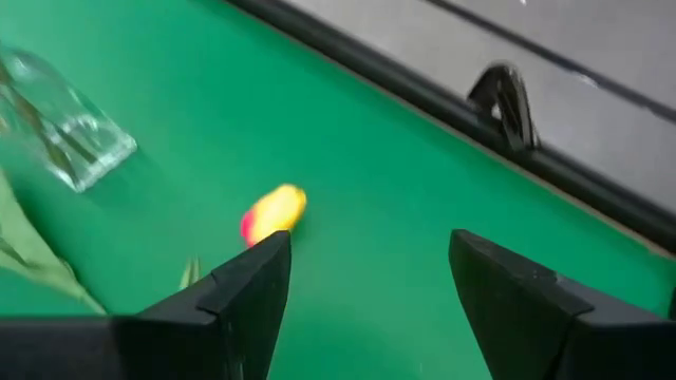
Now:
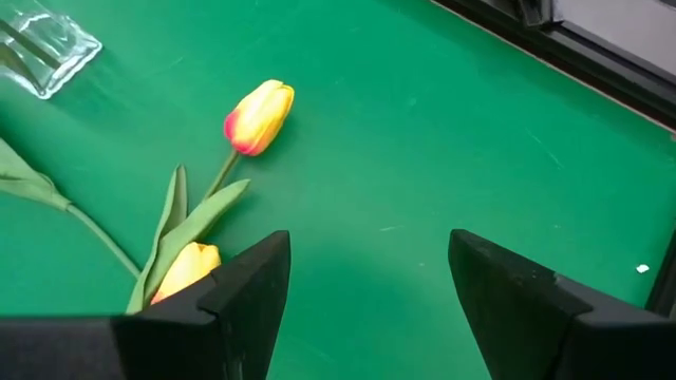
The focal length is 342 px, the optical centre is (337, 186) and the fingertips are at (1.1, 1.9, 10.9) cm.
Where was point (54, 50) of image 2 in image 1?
[94, 149]
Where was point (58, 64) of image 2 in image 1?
[97, 162]
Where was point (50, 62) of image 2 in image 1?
[90, 160]
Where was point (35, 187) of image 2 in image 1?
[55, 275]
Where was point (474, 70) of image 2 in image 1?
[467, 179]
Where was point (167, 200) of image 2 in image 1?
[181, 285]
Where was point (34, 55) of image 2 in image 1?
[77, 153]
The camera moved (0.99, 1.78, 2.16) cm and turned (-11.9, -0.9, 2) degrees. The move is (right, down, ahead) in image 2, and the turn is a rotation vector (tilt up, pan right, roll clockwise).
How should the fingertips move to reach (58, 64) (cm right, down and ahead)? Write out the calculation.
In image 1: (97, 162)
Lens distortion: small
Without the rotation = (97, 162) rotated by (11.9, 0.9, -2) degrees = (95, 98)
Parallax in x = 95 - 58 = 37 px
Pixels from centre = 95 - 337 = -242 px
Depth = (focal length × move right - pixels from centre × move ahead) / parallax = (342 × 0.99 - (-242) × 2.16) / 37 = (338.58 - (-522.72)) / 37 = 861.3 / 37 = 23.3 cm
Right of the camera ≈ -19.3 cm
Down from the camera ≈ -8.4 cm
From the fingertips = (right, down, depth) - fingertips = (-19.3, -8.4, 23.3) - (1.1, 1.9, 10.9) = (-20.4, -10.3, 12.4) cm
Between the fingers? no
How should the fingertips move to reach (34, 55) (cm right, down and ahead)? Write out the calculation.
In image 1: (77, 153)
Lens distortion: small
Without the rotation = (77, 153) rotated by (11.9, 0.9, -2) degrees = (73, 89)
Parallax in x = 73 - 34 = 39 px
Pixels from centre = 73 - 337 = -264 px
Depth = (focal length × move right - pixels from centre × move ahead) / parallax = (342 × 0.99 - (-264) × 2.16) / 39 = (338.58 - (-570.24)) / 39 = 908.82 / 39 = 23.3 cm
Right of the camera ≈ -20.9 cm
Down from the camera ≈ -9.1 cm
From the fingertips = (right, down, depth) - fingertips = (-20.9, -9.1, 23.3) - (1.1, 1.9, 10.9) = (-22.0, -11.0, 12.4) cm
Between the fingers? no
